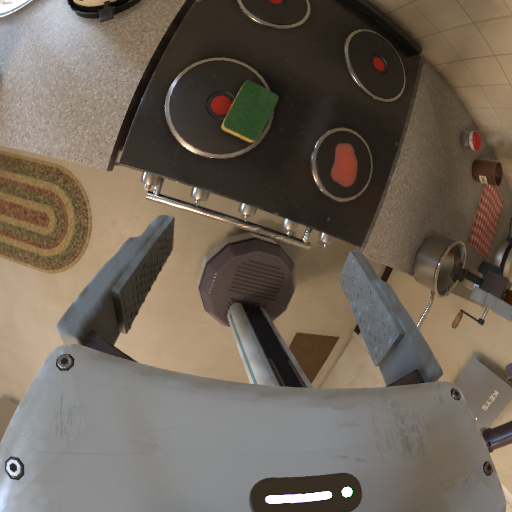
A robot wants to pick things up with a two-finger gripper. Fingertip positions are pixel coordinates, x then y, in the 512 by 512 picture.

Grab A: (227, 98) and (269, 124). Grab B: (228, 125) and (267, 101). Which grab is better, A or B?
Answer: A

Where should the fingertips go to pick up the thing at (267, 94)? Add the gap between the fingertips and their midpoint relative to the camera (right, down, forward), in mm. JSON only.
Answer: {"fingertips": [[226, 102], [269, 123]], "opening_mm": 86, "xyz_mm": [-13, -247, 386]}

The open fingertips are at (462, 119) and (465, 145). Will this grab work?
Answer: No

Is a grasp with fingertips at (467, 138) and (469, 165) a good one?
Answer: No

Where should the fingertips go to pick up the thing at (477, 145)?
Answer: [[469, 127], [471, 152]]

